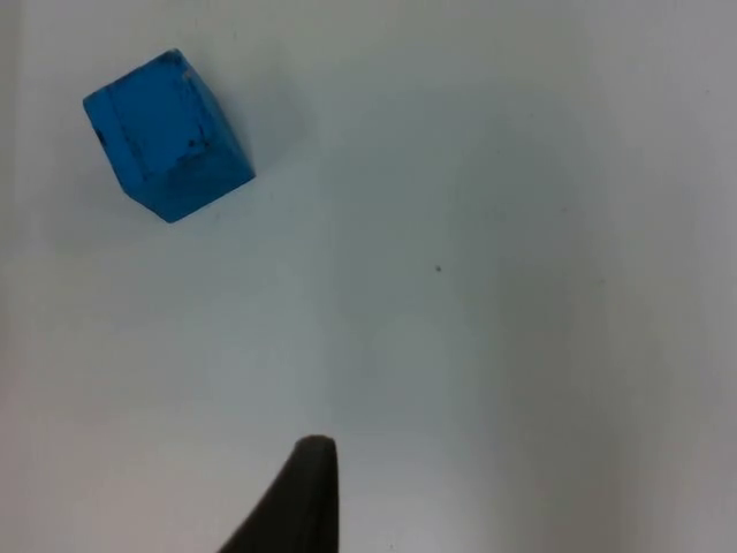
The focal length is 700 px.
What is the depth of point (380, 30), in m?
0.35
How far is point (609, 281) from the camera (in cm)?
31.6
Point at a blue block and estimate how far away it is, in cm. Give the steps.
Position in the image: (167, 138)
Opposite edges: (130, 73), (203, 205)
Size in the image = √((203 - 130)² + (205 - 73)²) = 151 px
Real size ≈ 6.7 cm
Distance = focal length × real size / size in the image = 700 × 6.7 / 151 = 31.1 cm
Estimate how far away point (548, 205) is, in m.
0.33
